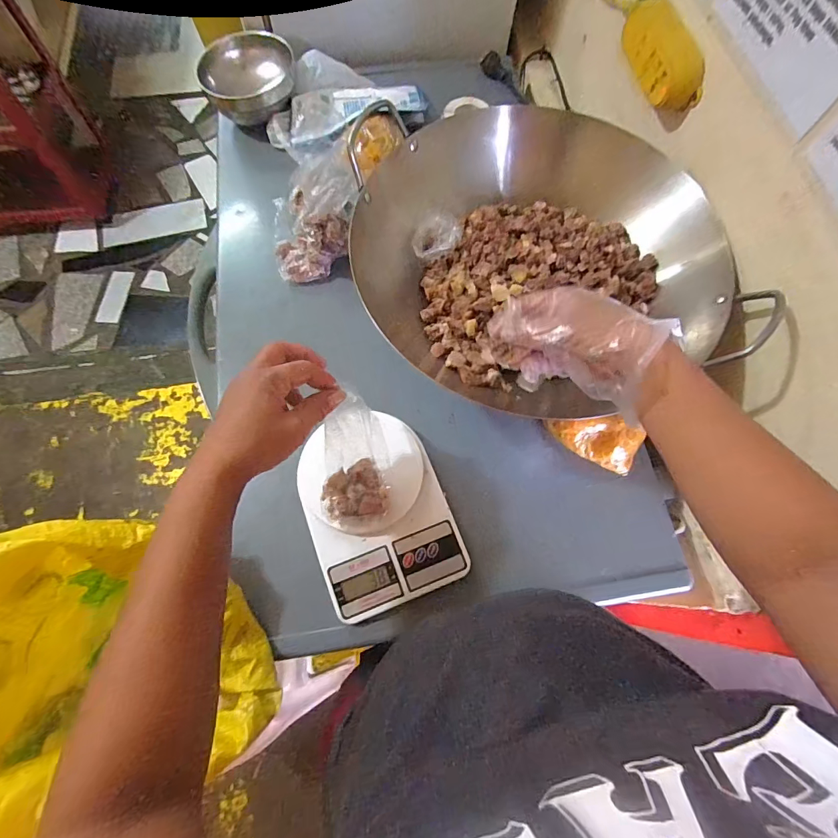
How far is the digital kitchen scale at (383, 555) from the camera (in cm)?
46.9
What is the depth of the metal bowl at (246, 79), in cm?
69.3
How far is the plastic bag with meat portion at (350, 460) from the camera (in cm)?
43.3
